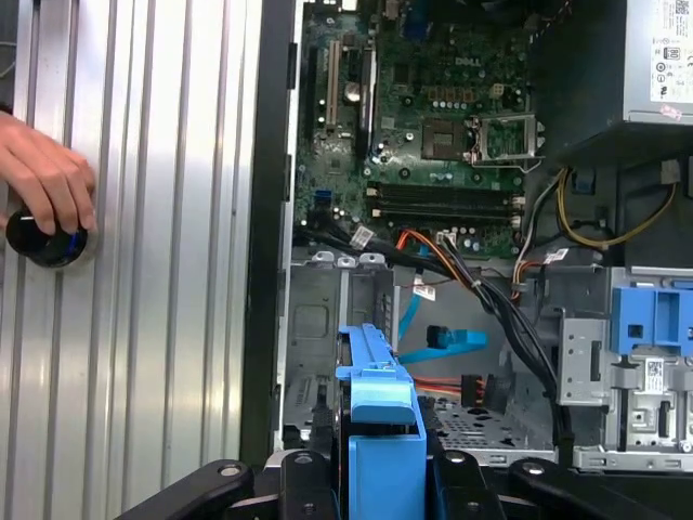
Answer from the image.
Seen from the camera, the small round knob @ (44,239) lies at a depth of 15.5 inches.
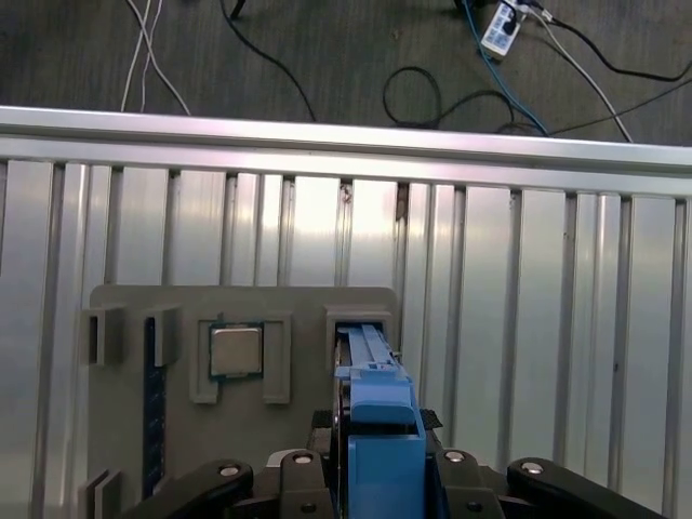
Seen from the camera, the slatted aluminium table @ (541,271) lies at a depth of 11.9 inches.
